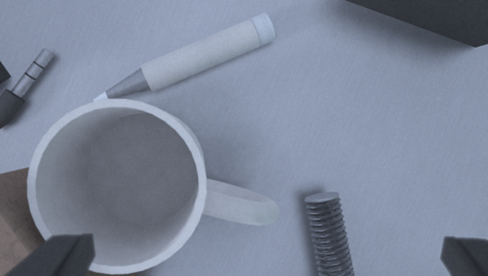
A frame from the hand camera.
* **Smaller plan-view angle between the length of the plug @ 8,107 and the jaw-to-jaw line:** 54 degrees
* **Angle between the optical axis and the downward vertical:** 5 degrees
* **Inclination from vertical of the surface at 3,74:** 31 degrees
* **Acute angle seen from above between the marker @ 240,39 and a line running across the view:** 24 degrees
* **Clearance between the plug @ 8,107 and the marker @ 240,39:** 0.03 meters
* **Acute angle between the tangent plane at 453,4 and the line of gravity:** 0 degrees
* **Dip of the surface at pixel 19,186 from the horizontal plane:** 90 degrees
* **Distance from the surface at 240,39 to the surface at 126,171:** 0.10 meters
